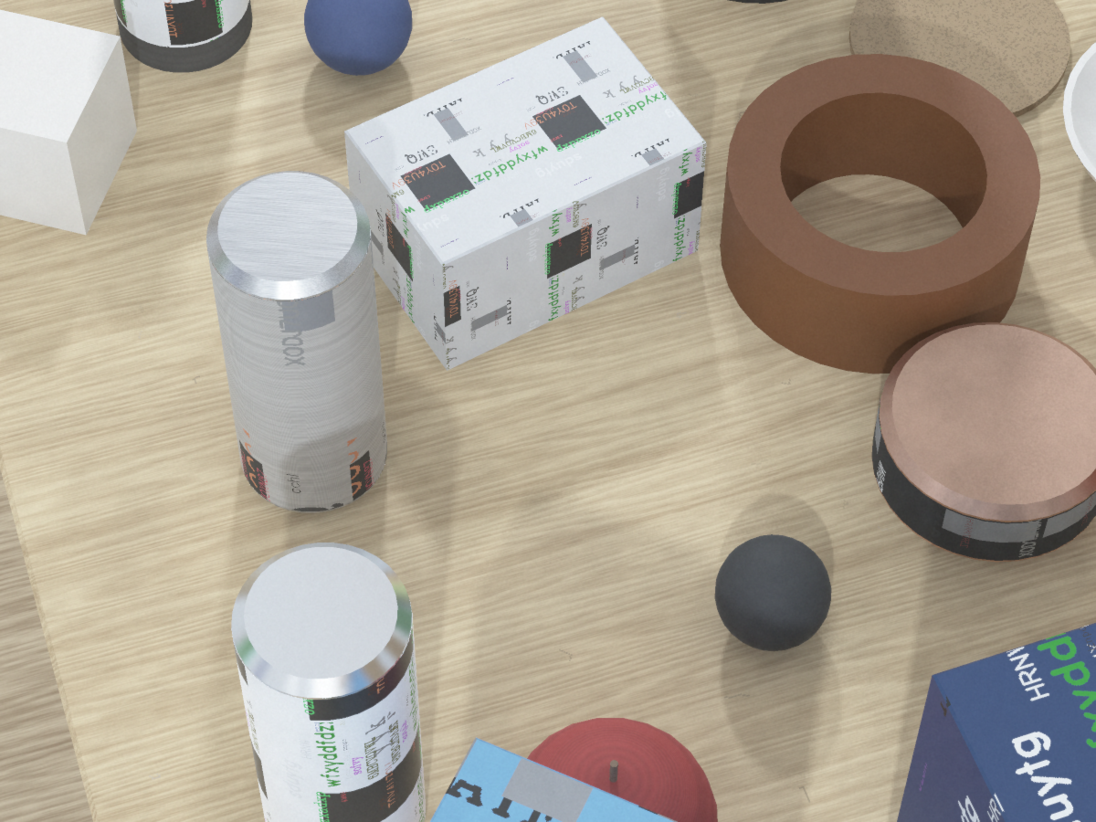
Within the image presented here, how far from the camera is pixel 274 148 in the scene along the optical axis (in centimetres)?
108.6

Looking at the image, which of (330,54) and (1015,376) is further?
(330,54)

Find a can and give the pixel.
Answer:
[989,441]

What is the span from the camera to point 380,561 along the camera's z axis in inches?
32.45

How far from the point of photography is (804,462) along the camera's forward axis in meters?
1.00

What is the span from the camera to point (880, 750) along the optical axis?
93.6cm

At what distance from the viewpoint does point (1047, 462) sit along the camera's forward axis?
96.1 cm

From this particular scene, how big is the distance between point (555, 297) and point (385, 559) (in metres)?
0.12

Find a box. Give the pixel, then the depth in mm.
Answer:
(527,190), 991 mm

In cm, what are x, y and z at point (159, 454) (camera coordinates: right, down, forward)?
(-14.1, 1.6, 100.3)

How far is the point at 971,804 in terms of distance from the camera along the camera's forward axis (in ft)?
2.49

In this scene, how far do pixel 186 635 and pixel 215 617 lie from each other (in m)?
0.01

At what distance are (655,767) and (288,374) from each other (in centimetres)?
17.9

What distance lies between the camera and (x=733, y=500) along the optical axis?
993mm

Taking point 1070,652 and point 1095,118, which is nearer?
point 1070,652

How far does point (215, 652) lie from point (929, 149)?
1.094ft

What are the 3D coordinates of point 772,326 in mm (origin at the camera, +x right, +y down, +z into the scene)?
(83, -31, 1028)

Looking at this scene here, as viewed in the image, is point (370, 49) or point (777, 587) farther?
point (370, 49)

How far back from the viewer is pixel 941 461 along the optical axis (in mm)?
961
